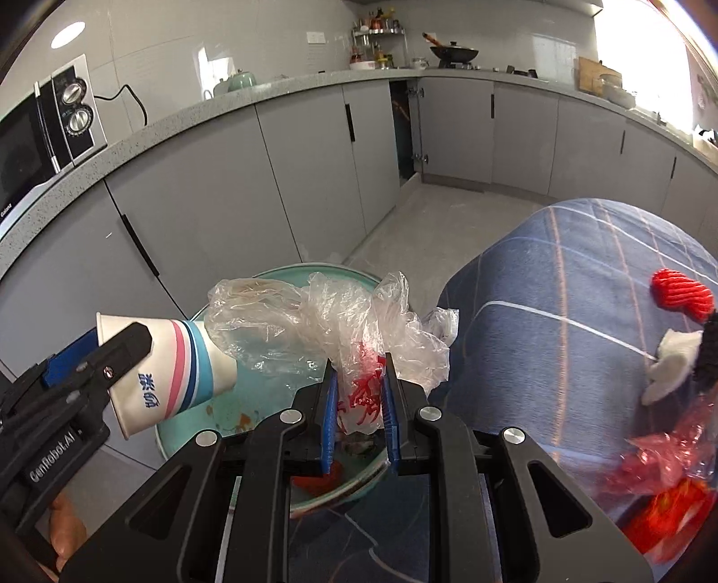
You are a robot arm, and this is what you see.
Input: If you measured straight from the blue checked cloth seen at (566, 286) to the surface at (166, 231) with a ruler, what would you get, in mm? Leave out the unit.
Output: 618
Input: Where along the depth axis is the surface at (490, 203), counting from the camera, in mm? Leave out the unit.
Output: 1443
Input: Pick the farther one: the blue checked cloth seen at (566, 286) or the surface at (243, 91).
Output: surface at (243, 91)
